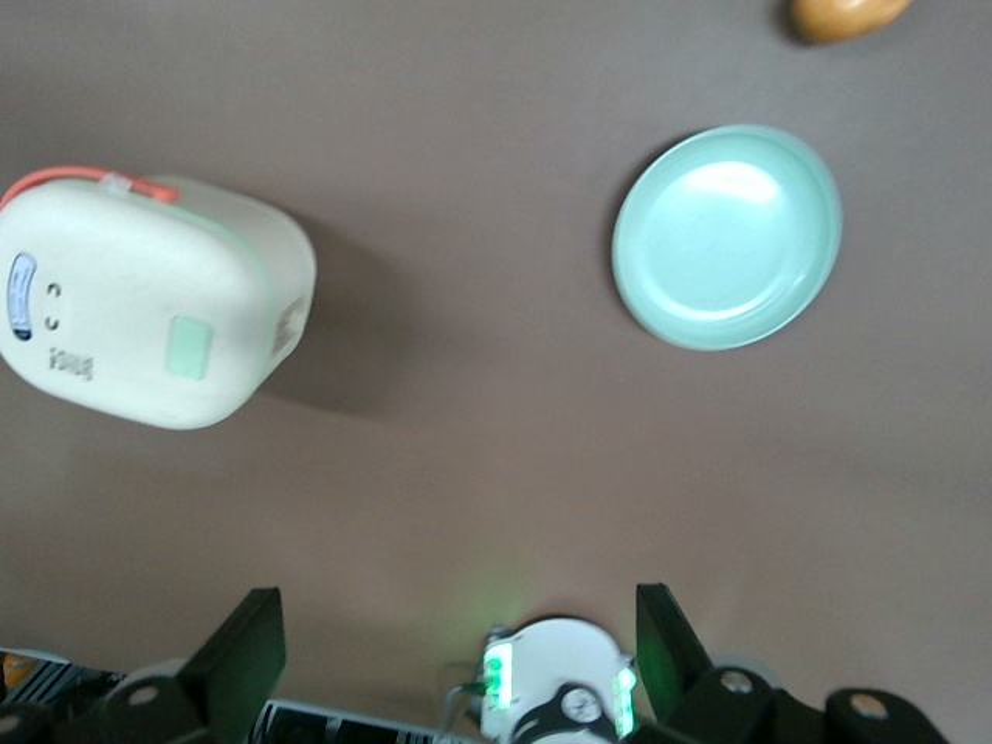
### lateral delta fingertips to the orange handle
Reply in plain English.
Relative to the jaws, the side-to-side position of the orange handle is 24.4 cm left.

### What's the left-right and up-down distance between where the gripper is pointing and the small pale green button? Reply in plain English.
In the plane at right angles to the fingers, the tool must move to align with the small pale green button by 20.7 cm left and 4.7 cm up.

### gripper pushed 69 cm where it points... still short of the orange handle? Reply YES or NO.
NO.

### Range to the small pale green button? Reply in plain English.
In this image, the depth of the small pale green button is roughly 41.1 cm.

